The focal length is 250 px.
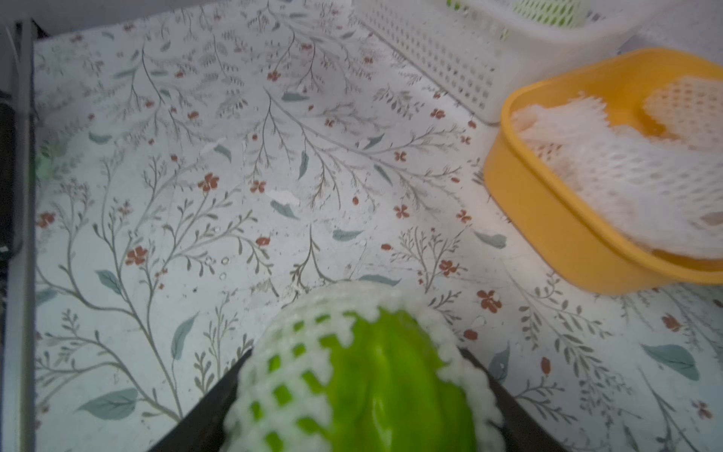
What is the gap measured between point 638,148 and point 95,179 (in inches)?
17.00

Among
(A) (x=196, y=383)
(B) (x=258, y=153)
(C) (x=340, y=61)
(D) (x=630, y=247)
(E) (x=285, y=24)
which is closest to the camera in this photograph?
(D) (x=630, y=247)

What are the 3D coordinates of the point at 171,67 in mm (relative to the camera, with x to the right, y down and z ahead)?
(-241, -183, 323)

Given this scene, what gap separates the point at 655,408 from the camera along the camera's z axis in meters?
0.159

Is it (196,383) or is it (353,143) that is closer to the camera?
(196,383)

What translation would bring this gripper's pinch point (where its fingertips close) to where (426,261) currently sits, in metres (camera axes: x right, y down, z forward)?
(0.054, -0.021, 0.107)

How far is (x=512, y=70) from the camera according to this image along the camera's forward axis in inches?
8.54

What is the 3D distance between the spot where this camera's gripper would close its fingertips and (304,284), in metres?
0.104

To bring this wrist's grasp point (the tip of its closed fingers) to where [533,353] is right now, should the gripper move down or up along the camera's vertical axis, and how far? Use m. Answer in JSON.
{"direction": "down", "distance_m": 0.033}

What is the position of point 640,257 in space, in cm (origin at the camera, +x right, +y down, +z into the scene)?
(15.2, 1.8, 13.5)

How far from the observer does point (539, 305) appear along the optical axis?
0.617 ft

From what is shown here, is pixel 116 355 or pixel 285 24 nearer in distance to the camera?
pixel 116 355

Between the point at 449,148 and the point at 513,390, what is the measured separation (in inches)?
7.87

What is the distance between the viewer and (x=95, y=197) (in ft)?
0.734

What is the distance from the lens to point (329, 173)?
24.4 centimetres

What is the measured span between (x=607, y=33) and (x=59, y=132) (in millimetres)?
502

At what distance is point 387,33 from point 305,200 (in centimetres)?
26.3

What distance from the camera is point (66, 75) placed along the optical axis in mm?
309

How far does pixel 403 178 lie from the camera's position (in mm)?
244

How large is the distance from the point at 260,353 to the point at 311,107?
0.270m

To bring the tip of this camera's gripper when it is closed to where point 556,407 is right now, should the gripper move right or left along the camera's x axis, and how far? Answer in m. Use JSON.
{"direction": "right", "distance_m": 0.123}

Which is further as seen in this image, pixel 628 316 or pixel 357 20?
pixel 357 20

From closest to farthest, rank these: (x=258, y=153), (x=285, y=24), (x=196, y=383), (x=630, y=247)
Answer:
(x=630, y=247), (x=196, y=383), (x=258, y=153), (x=285, y=24)

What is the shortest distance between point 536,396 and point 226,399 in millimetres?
184

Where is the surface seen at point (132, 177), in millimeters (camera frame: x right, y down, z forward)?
(-211, -38, 235)

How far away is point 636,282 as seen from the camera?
0.508 feet

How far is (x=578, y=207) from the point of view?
0.496 ft
